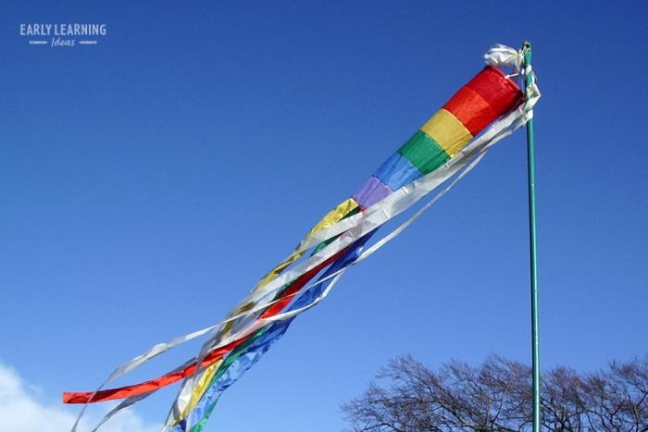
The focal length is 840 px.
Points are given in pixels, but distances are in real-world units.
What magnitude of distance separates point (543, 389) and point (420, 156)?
1007 centimetres

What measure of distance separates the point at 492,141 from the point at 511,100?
1.14 feet

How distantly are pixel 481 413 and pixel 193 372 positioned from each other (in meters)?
10.4

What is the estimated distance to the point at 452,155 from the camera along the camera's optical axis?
5.64 m

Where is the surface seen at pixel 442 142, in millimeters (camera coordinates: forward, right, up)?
(5633, 794, 488)

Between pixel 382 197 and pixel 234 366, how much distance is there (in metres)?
1.44

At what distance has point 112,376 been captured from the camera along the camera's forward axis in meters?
4.92

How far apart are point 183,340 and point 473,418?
35.1 ft

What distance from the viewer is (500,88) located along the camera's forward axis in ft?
18.8

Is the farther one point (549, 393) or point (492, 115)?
point (549, 393)

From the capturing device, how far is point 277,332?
528 centimetres

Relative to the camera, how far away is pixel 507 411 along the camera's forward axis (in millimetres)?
14367

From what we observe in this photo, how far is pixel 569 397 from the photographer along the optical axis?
14281 mm

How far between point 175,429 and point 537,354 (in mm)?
2212

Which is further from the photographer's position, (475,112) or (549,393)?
(549,393)

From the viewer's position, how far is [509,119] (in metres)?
5.68

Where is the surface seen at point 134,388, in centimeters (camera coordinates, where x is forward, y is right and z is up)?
(502, -113, -103)

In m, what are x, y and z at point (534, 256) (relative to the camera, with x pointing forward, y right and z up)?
(5.32, 1.33, -0.26)

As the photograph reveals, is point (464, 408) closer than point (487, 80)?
No

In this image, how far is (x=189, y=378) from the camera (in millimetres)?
4984

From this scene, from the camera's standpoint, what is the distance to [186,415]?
4945 mm
